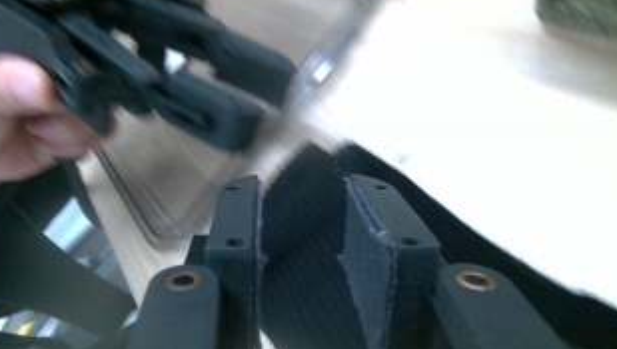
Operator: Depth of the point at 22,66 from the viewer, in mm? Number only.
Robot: 163
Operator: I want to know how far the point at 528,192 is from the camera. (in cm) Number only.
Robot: 16.0
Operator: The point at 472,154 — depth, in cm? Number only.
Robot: 17.7
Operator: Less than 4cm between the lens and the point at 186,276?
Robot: no
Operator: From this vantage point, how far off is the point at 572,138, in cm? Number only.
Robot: 16.1
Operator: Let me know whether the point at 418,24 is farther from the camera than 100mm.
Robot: yes
